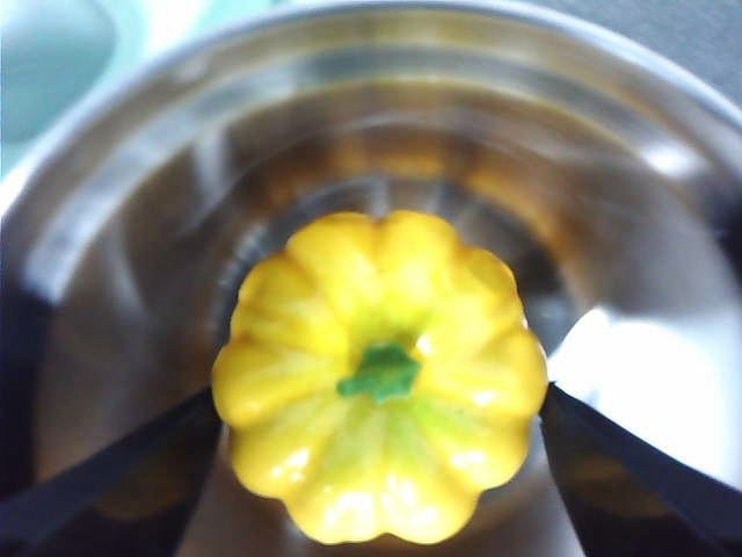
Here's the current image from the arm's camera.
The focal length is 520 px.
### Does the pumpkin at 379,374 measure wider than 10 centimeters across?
No

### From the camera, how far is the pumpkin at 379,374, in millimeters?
It's roughly 97 millimeters from the lens.

